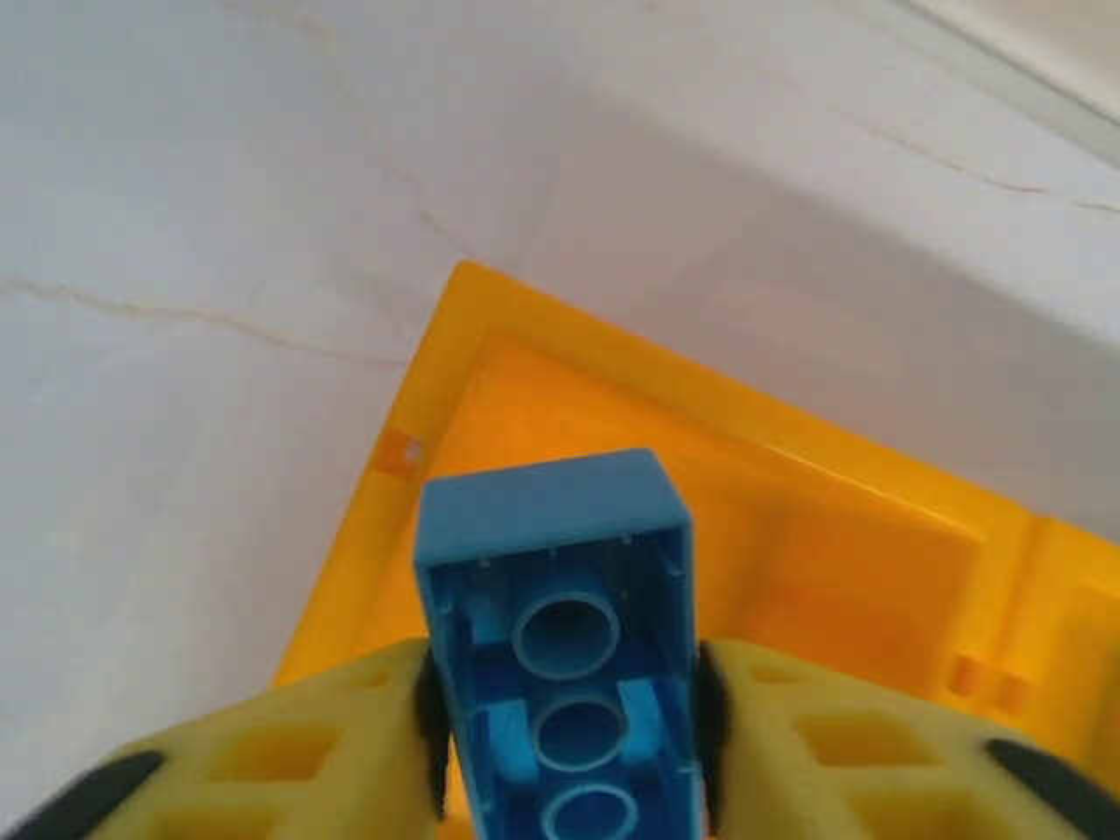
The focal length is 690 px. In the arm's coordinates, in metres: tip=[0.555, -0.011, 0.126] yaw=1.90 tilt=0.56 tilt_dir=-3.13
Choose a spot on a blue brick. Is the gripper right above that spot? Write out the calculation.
Blue brick: at (553, 567)
Spot straight below the gripper: (572, 675)
Error right in the image ≈ -0.004 m
Error up in the image ≈ 0.015 m
Image right, in the arm's axes = (cos(yaw), sin(yaw)) = (cos(1.90), sin(1.90)) = (-0.323, 0.946)
Image up, in the arm's axes = (-sin(yaw), cos(yaw)) = (-0.946, -0.323)
Move = error right × image right + error up × image up = -0.004 × (-0.323, 0.946) + 0.015 × (-0.946, -0.323) = (-0.013, -0.009) m
Goal = tip + move = (0.555, -0.011) + (-0.013, -0.009) = (0.542, -0.020) m
Length of the move = √((-0.013)² + (-0.009)²) = 0.016 m
Lined up (within 0.02 m)? 0.016 < 0.02, so yes
